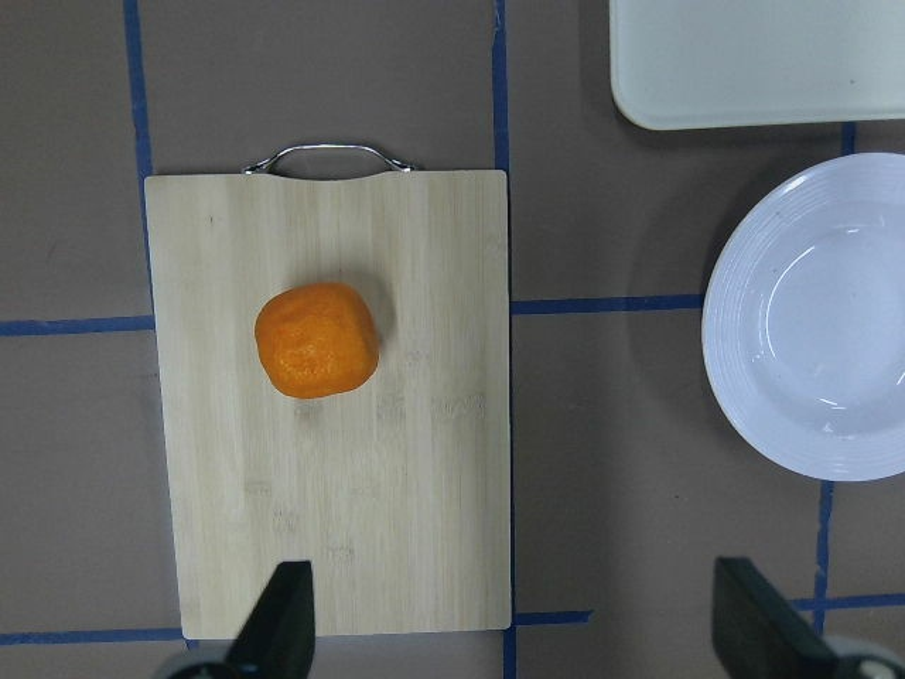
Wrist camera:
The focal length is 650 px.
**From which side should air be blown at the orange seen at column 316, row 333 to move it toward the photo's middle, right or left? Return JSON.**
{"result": "left"}

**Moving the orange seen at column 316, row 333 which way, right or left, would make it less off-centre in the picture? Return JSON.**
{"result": "right"}

